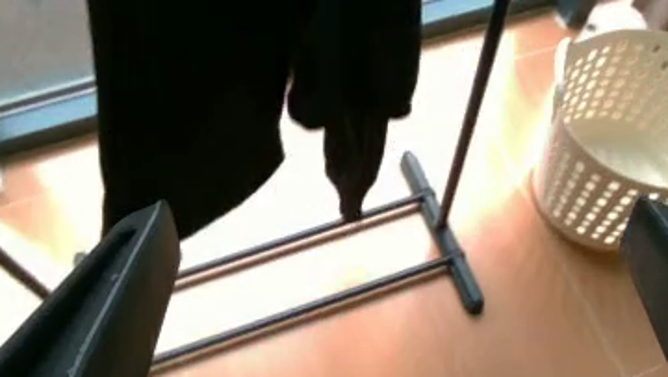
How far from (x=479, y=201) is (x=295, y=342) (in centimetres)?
52.8

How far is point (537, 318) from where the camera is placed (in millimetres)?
1209

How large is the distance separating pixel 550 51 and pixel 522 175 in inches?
16.10

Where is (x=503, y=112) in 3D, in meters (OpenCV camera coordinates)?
(0.425, -0.188, 1.510)

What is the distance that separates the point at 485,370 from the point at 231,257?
0.573m

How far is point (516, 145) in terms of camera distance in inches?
57.20

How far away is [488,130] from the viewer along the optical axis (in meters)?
1.479

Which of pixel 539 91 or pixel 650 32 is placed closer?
pixel 650 32

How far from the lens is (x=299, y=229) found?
1.333 meters

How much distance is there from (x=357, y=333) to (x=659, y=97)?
811 mm

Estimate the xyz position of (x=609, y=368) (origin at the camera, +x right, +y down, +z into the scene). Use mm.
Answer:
(552, 359, 1150)

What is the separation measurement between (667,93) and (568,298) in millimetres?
476

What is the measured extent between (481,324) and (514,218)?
27.3 centimetres

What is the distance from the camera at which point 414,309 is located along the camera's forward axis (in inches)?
48.17

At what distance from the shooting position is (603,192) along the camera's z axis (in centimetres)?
108.4

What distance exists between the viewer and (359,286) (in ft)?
4.086

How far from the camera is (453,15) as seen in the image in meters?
1.582

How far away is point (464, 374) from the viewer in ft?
3.758

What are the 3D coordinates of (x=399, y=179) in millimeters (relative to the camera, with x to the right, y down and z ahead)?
(154, -20, 1399)
